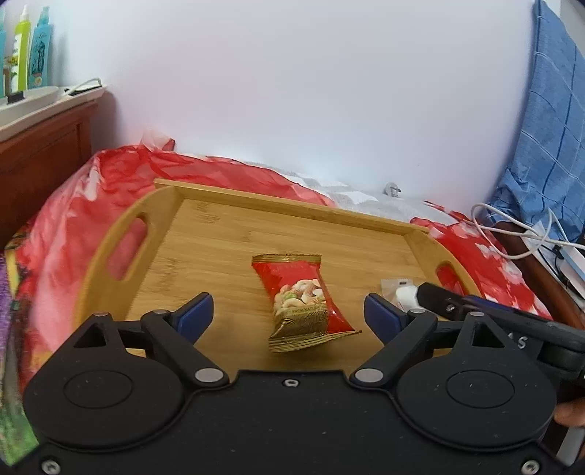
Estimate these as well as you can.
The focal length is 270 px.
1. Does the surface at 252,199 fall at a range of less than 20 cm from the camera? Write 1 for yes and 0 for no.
0
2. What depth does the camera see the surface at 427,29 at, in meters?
~0.380 m.
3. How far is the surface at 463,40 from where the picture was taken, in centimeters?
~38.2 cm.
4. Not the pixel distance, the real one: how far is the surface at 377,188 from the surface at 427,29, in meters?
~0.375 m.
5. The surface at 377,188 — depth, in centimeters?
~58.6 cm.
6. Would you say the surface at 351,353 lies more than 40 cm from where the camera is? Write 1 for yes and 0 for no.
0
